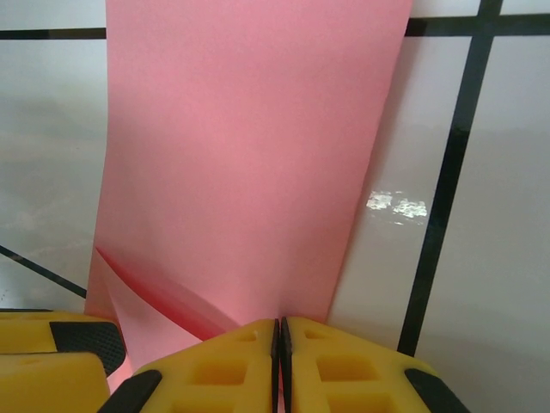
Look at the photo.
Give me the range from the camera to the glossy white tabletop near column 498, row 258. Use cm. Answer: Approximately 7.0 cm.
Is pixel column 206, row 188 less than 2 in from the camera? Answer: No.
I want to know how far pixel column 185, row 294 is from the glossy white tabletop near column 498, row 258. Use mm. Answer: Approximately 89 mm.
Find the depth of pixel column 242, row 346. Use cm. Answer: Approximately 7.3 cm.
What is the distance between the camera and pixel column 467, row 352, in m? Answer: Approximately 0.074 m.
